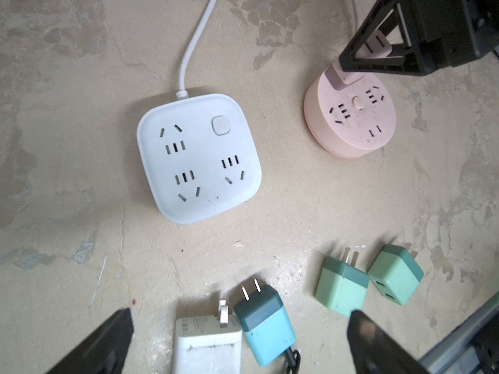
lateral delta fingertips to the white power strip seen at (199, 159)
Report lengths in cm. No need to be exact. Answer: 3 to the left
Along the approach axis only, how far from the fingertips to the white power strip seen at (199, 159) in cm? No need to be exact. Digits only. Answer: 12
